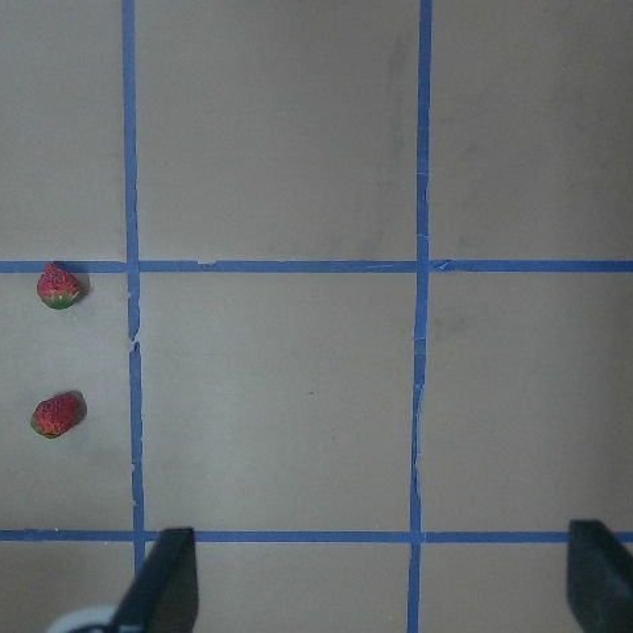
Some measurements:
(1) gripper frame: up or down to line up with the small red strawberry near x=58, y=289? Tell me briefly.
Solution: Shift up.
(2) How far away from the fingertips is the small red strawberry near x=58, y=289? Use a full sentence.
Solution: The small red strawberry near x=58, y=289 is located 16 in from the end effector's fingertips.
